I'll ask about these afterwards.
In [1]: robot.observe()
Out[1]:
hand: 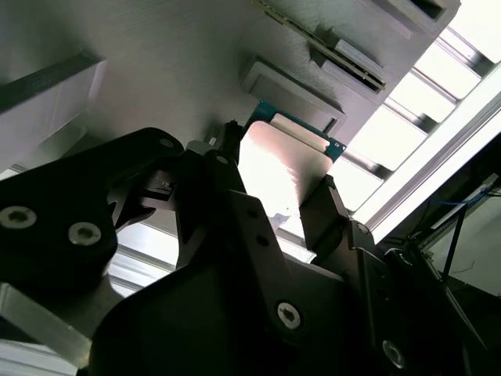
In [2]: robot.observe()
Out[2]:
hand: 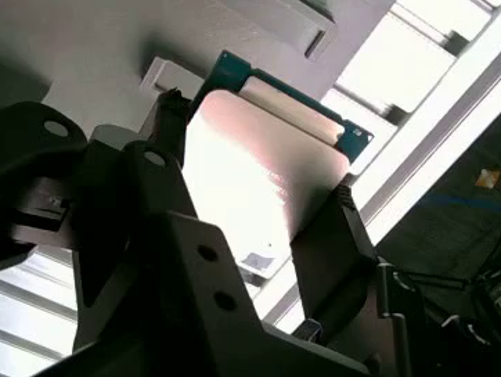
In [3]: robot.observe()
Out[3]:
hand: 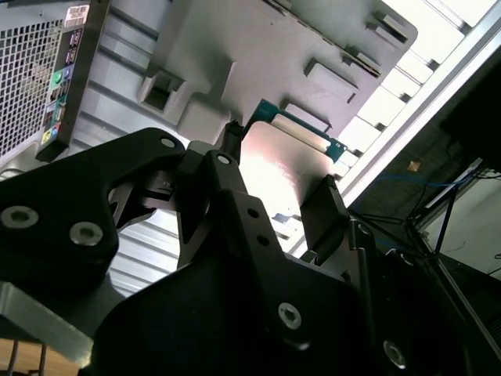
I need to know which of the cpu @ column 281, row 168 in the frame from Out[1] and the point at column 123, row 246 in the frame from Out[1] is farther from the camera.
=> the point at column 123, row 246 in the frame from Out[1]
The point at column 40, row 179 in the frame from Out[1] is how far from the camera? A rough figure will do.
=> 7 centimeters
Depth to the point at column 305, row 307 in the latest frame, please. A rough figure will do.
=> 7 centimeters
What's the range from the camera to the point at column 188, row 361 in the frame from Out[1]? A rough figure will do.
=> 6 centimeters
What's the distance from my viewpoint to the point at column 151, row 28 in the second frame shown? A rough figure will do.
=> 23 centimeters
